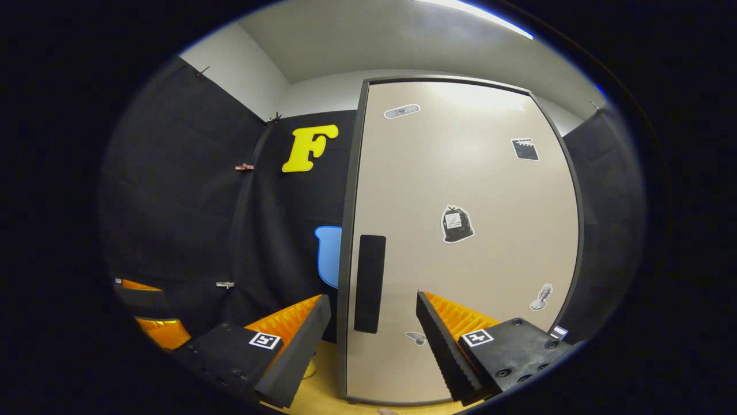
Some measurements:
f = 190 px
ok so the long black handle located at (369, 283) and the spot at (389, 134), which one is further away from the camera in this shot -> The more distant is the spot at (389, 134).
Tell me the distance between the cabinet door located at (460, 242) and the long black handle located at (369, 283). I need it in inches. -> Roughly 5.3 inches.
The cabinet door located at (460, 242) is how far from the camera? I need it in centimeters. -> Maybe 21.2 centimeters.
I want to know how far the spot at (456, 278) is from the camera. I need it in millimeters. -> About 202 millimeters from the camera.
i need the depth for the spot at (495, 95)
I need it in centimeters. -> Roughly 23.9 centimeters from the viewpoint.
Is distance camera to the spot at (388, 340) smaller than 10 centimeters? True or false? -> False
